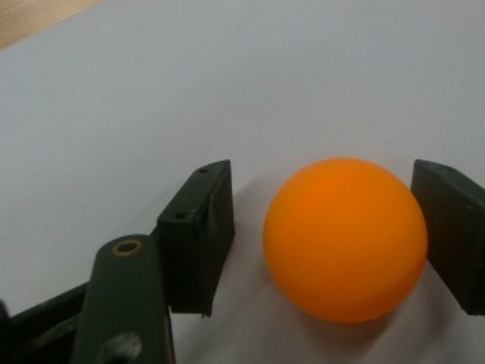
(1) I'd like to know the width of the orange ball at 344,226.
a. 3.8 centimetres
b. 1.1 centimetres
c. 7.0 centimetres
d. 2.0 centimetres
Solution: a
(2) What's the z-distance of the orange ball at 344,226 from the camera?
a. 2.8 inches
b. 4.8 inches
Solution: a
